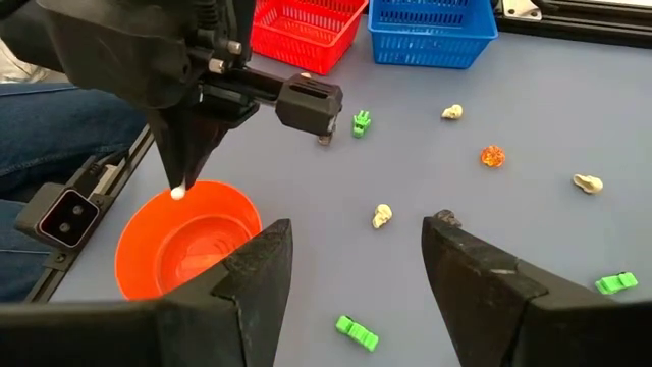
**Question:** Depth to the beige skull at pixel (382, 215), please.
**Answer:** ~31.5 centimetres

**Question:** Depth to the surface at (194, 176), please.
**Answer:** ~22.7 centimetres

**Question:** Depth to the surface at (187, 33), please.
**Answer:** ~13.5 centimetres

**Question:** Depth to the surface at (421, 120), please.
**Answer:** ~39.5 centimetres

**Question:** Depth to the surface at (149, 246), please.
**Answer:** ~29.7 centimetres

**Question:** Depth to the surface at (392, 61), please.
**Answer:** ~44.5 centimetres

